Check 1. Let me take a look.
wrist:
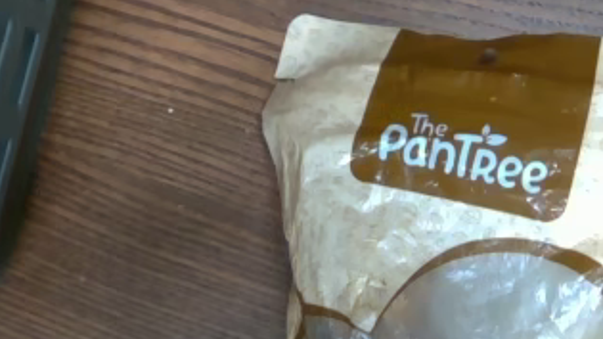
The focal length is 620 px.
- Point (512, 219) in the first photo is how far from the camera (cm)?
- The distance from the camera to point (512, 219) in the first photo is 19.4 cm.
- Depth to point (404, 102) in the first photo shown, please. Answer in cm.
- The distance from the camera to point (404, 102) in the first photo shown is 21.3 cm.
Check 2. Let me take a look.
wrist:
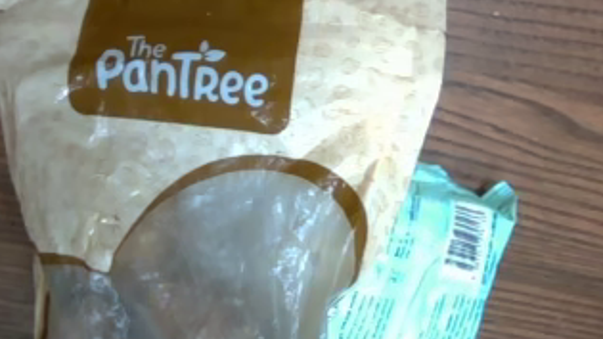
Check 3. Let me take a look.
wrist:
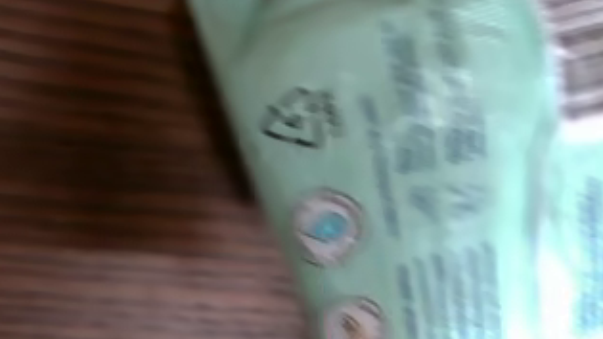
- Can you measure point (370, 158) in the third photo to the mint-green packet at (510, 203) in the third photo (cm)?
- The 3D distance between point (370, 158) in the third photo and the mint-green packet at (510, 203) in the third photo comes to 2.5 cm.
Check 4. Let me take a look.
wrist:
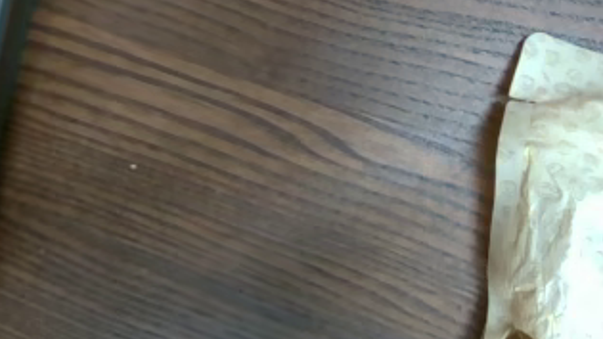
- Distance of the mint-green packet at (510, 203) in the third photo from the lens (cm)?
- The distance between the lens and the mint-green packet at (510, 203) in the third photo is 10.0 cm.
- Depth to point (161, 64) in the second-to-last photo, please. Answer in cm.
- Point (161, 64) in the second-to-last photo is at a depth of 11.0 cm.
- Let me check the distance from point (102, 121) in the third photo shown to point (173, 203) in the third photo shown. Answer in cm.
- Going straight from point (102, 121) in the third photo shown to point (173, 203) in the third photo shown covers 1.9 cm.
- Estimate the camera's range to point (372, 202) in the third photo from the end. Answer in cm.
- The z-distance from the camera to point (372, 202) in the third photo from the end is 19.3 cm.
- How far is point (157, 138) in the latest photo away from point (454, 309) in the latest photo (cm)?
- Straight-line distance, point (157, 138) in the latest photo to point (454, 309) in the latest photo: 12.5 cm.
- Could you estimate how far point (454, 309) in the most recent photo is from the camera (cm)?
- Point (454, 309) in the most recent photo appears at a camera distance of 22.6 cm.
